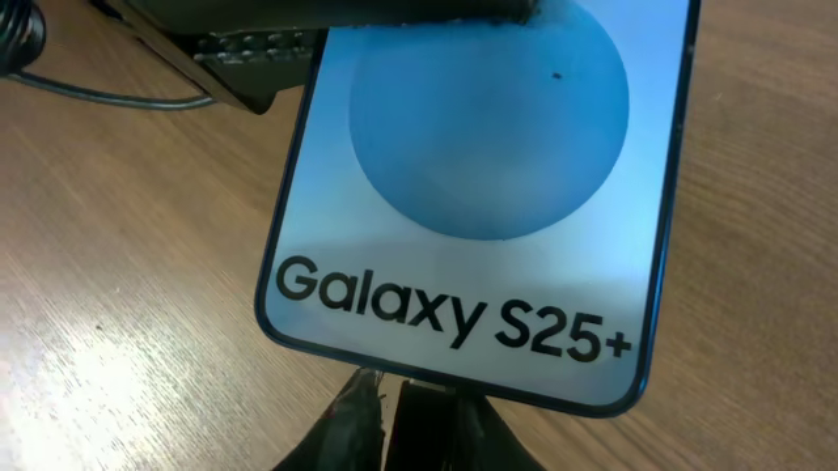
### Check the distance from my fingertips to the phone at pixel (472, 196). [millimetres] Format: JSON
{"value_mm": 45}

